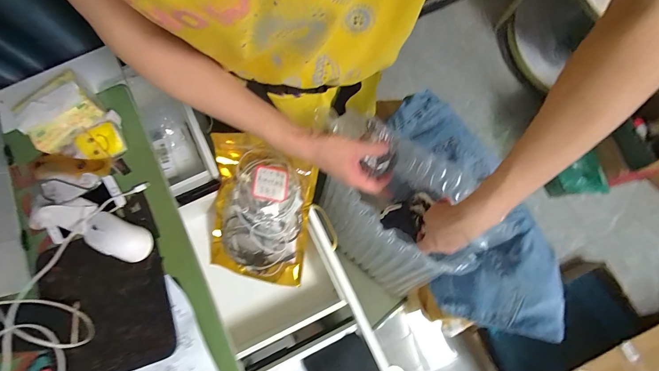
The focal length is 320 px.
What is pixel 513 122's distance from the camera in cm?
151.1

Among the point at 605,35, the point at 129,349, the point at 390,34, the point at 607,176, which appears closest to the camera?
the point at 605,35

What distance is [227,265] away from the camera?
25.50 inches

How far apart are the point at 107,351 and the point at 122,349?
0.024 m

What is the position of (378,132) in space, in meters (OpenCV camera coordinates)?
(0.063, -0.069, 0.429)

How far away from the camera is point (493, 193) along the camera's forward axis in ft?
1.038

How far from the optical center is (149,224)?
55.2 centimetres

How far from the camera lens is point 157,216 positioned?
55.2 centimetres

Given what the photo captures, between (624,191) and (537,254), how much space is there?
1.503 meters

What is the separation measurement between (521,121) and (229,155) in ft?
4.613

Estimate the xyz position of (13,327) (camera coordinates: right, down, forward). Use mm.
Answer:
(-426, 191, 409)

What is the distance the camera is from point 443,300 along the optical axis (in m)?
0.574

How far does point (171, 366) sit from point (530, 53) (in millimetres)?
1728

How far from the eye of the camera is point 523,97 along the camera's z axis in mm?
1496

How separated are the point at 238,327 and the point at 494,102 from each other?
1472mm

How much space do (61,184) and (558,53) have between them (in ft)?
5.690

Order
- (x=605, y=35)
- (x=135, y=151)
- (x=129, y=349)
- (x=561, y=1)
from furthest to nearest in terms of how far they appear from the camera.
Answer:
(x=561, y=1) → (x=135, y=151) → (x=129, y=349) → (x=605, y=35)

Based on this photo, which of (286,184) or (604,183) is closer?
(286,184)

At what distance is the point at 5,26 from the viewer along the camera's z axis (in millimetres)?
626

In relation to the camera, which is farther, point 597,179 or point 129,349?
point 597,179

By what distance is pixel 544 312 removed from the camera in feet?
1.506

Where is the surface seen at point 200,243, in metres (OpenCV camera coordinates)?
(-0.269, 0.121, 0.650)

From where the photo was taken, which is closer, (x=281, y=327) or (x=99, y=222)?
(x=99, y=222)
